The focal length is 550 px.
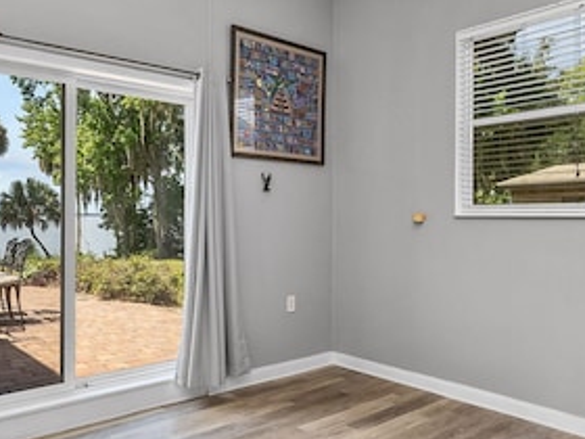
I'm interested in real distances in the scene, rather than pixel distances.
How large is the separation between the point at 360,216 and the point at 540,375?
1621 mm

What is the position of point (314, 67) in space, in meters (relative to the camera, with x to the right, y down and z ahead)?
(0.17, -1.13, 4.09)

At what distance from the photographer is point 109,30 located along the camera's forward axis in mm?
3125

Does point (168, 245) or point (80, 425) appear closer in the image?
point (80, 425)

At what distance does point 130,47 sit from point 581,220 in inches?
105

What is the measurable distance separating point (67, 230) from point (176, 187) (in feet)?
2.52

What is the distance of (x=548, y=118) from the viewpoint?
2999mm

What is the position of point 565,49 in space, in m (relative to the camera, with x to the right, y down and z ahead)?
(1.48, -0.92, 2.92)

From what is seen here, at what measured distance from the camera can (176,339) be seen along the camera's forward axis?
11.8ft

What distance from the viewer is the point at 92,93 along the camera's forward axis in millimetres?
3217

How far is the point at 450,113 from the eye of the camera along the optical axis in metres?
3.44

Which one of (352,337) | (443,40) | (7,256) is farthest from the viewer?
(352,337)

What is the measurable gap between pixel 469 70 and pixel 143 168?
6.94 ft

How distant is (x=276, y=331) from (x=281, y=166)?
1.17m

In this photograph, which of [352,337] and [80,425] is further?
[352,337]

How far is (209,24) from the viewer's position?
3.53m

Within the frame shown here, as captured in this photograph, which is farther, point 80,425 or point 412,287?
point 412,287

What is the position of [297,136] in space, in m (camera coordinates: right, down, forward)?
(0.05, -0.60, 3.99)

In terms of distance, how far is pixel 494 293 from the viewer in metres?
3.21

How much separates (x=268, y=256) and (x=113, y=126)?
51.8 inches

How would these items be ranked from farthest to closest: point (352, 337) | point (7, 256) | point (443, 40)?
point (352, 337) > point (443, 40) > point (7, 256)

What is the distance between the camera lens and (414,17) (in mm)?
3634

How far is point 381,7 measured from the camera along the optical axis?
12.7 feet
